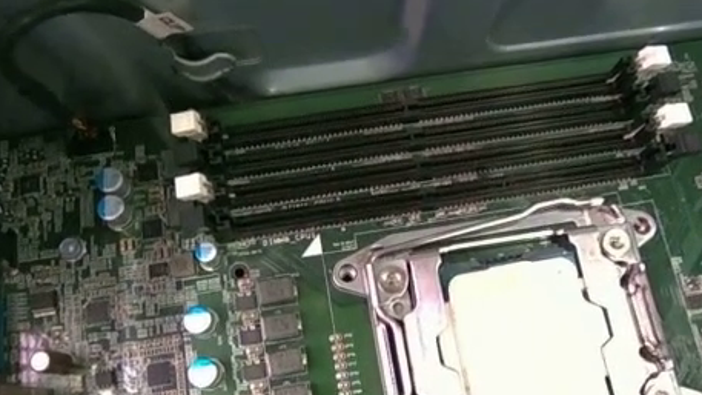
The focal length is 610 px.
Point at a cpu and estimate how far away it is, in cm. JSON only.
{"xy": [533, 340], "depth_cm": 17.3}
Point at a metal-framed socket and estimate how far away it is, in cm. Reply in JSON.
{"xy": [398, 305], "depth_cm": 18.0}
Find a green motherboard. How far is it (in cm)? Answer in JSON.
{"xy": [284, 337], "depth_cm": 17.4}
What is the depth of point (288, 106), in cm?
20.1
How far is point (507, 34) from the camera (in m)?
0.193
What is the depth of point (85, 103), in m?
0.186
